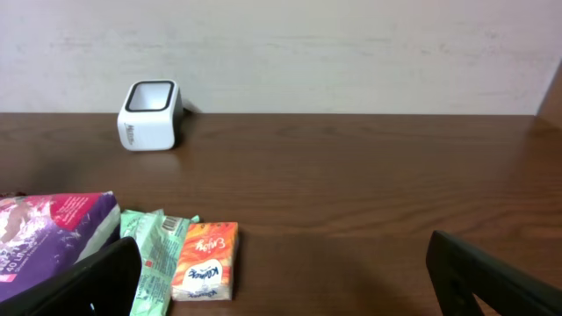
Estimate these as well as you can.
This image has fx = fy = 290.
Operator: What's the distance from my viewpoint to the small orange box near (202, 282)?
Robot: I'd estimate 24.0 centimeters.
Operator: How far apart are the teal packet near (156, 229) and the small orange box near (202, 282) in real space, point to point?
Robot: The distance is about 7.7 centimeters.
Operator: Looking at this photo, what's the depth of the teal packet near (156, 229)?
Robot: The camera is 28.1 centimeters from the teal packet near (156, 229).
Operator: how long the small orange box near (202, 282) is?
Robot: My estimate is 7.2 centimeters.
